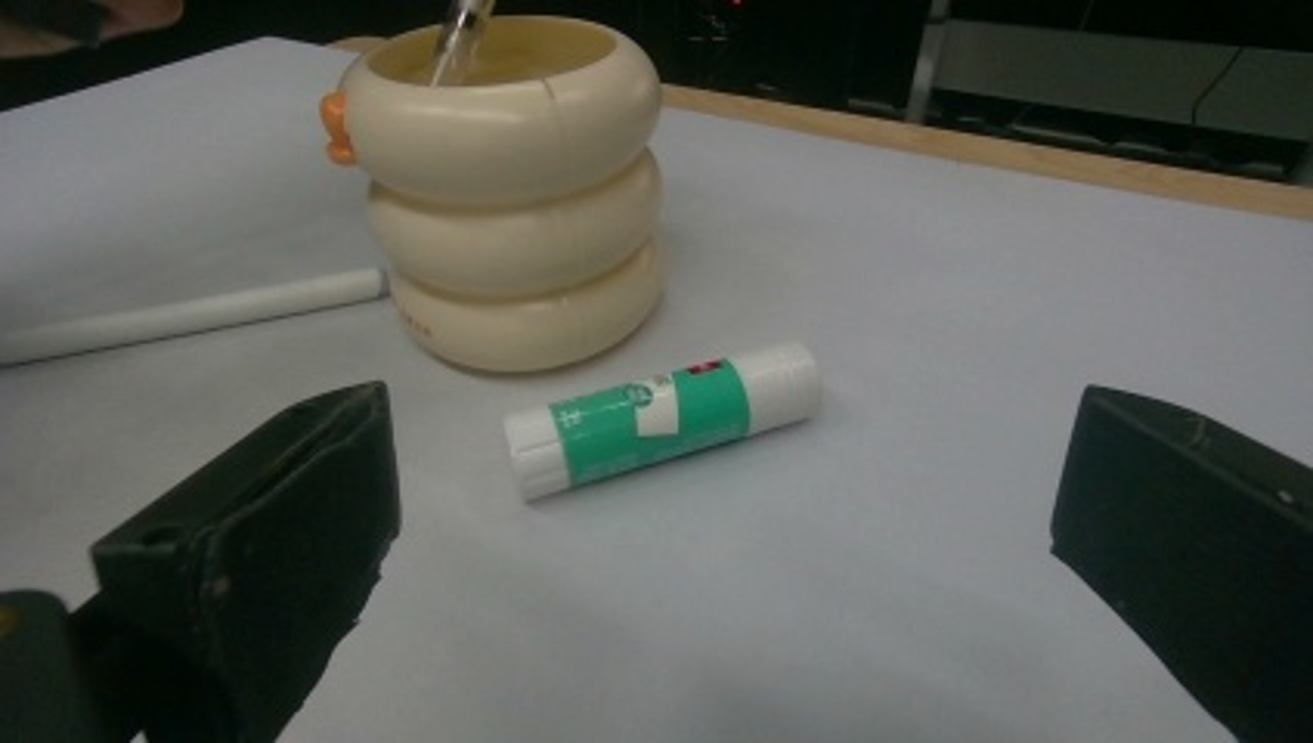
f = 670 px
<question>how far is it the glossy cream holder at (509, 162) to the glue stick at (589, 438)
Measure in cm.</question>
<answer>7.9 cm.</answer>
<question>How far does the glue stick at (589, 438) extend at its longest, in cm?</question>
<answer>9.5 cm.</answer>
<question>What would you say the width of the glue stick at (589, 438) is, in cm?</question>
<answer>2.5 cm.</answer>
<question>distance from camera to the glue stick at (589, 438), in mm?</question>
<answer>188 mm.</answer>
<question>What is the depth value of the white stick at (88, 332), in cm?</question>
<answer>25.4 cm.</answer>
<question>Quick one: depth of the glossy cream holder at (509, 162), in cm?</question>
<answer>18.4 cm.</answer>
